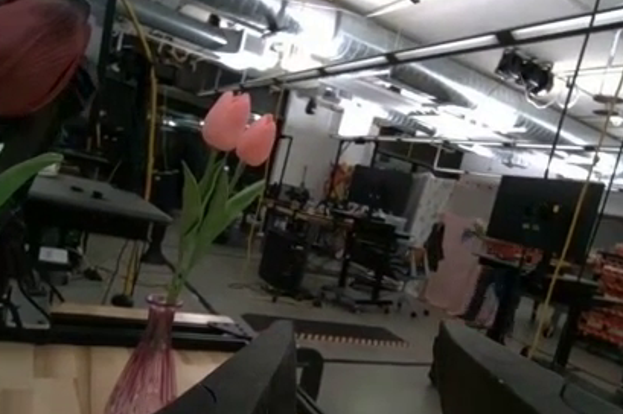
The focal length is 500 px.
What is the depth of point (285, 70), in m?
4.938
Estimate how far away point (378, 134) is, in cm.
526.6
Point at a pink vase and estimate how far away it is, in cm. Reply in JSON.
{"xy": [143, 391], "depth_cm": 45.9}
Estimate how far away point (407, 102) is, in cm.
525.5
